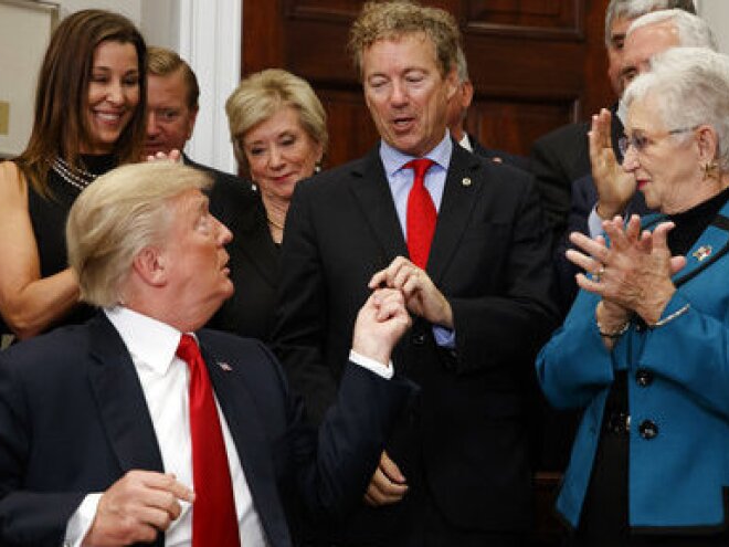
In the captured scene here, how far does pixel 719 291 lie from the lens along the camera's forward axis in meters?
2.87

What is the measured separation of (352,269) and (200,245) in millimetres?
587

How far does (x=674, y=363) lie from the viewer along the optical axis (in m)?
2.79

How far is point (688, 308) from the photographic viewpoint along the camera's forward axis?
2.78m

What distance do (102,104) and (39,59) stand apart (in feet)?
4.73

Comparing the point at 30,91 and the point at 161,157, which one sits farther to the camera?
the point at 30,91

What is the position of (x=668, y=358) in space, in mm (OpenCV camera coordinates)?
(583, 163, 2796)

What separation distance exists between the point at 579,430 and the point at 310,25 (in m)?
2.80

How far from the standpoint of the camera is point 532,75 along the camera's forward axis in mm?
5689

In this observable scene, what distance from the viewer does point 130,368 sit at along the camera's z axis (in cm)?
269

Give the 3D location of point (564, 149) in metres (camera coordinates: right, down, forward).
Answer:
(0.57, -0.35, 4.14)

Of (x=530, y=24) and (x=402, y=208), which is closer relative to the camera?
(x=402, y=208)

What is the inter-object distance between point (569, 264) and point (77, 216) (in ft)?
4.24

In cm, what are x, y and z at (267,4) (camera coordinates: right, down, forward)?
(-36, -100, 544)

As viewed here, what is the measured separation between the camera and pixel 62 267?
364 cm

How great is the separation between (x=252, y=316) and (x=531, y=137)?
7.40ft

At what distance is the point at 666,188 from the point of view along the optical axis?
301cm

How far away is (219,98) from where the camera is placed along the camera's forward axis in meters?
5.35

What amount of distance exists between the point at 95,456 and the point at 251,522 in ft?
1.03

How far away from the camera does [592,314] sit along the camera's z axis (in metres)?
3.01

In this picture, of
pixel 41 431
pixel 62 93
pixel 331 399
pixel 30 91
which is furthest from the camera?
pixel 30 91

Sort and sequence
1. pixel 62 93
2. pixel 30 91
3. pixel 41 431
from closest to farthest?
1. pixel 41 431
2. pixel 62 93
3. pixel 30 91

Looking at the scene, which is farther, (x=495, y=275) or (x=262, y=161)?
(x=262, y=161)
